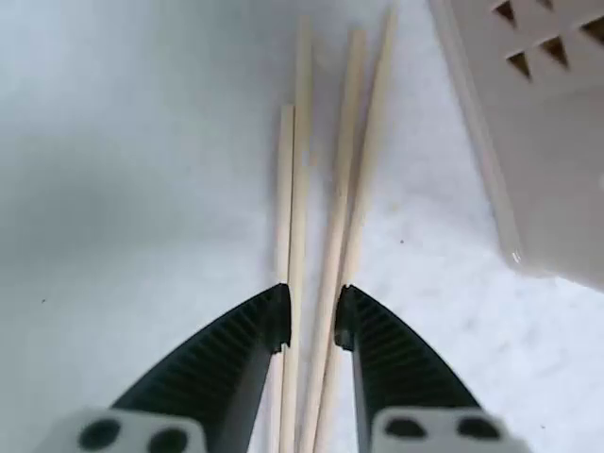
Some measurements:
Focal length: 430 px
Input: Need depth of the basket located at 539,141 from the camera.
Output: 139 millimetres
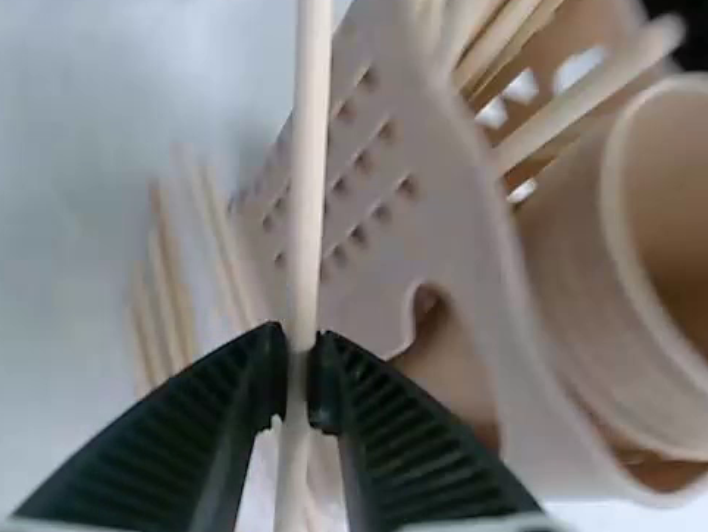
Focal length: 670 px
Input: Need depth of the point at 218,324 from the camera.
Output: 278 millimetres
